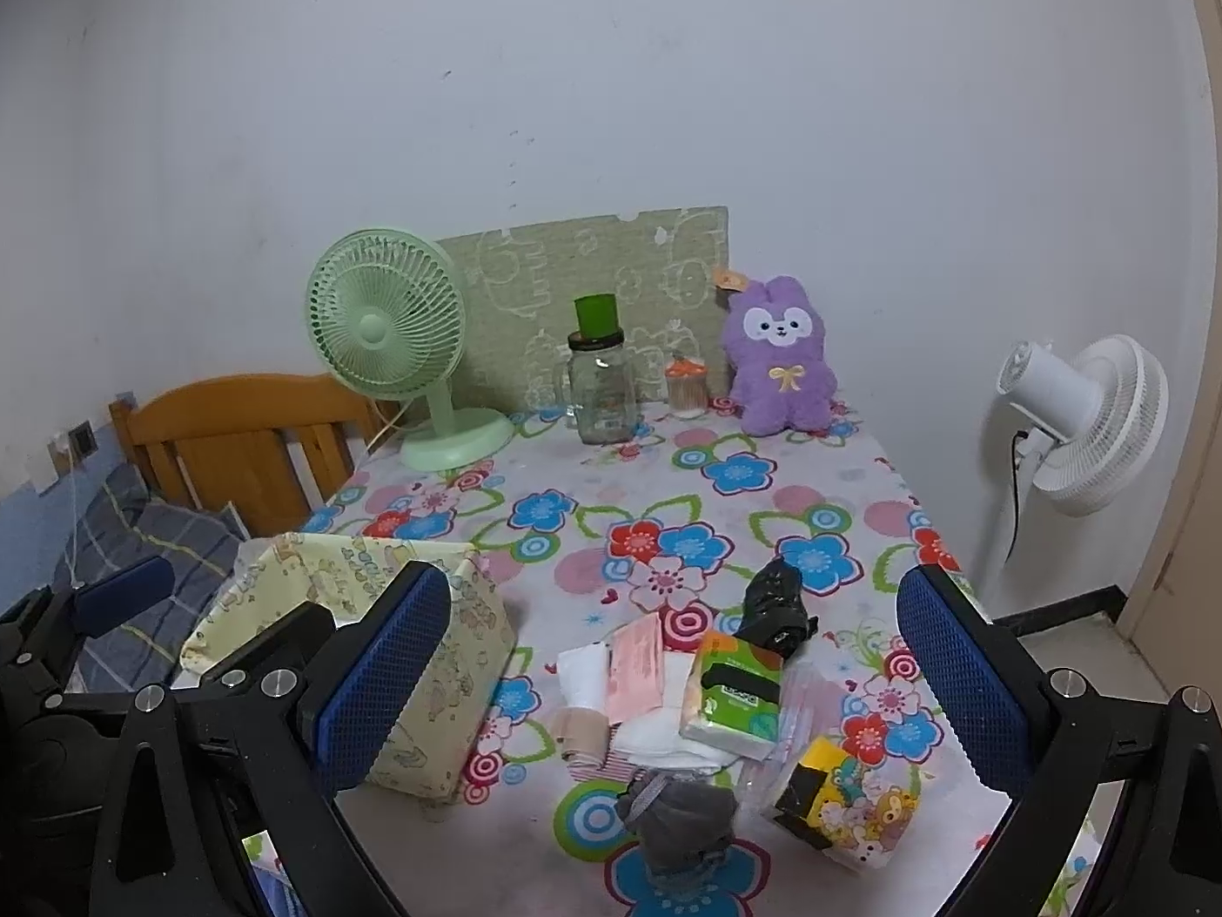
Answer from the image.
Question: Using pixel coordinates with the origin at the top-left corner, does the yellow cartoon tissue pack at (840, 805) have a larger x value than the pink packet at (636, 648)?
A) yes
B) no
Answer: A) yes

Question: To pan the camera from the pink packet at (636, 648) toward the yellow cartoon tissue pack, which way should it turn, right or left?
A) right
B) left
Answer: A) right

